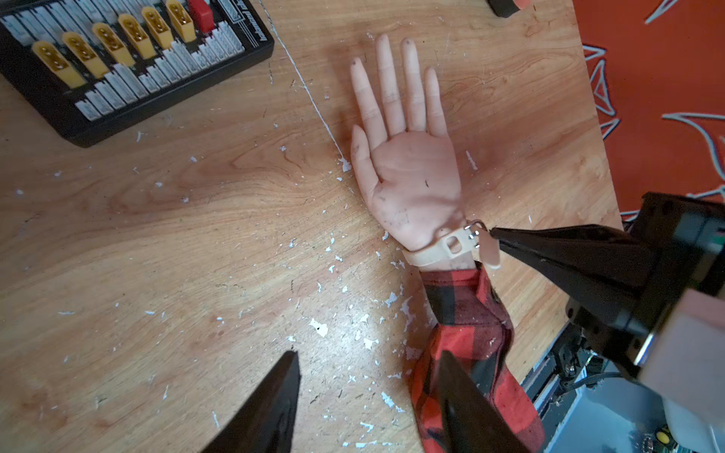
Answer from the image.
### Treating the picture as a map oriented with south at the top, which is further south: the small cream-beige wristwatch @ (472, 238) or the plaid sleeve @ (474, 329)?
the small cream-beige wristwatch

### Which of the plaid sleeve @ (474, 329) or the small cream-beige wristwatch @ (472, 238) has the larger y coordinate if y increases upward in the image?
the small cream-beige wristwatch

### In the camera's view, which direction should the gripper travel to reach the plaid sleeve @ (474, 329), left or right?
right

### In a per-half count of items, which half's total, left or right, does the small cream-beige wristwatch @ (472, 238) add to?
right

